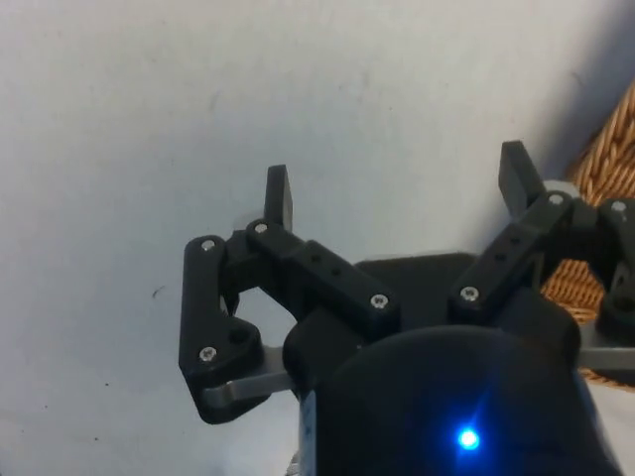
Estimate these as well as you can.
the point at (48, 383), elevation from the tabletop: 0.0 centimeters.
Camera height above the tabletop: 36.5 centimeters.
